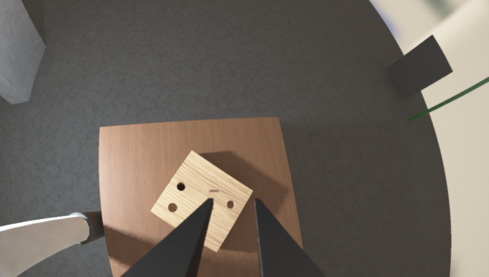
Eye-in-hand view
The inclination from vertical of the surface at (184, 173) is 90°.
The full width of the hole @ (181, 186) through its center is 2 centimetres.
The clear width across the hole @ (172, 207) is 2 centimetres.
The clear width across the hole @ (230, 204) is 2 centimetres.
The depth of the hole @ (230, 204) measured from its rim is 2 centimetres.
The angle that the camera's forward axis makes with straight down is 25°.
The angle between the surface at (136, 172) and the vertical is 90°.
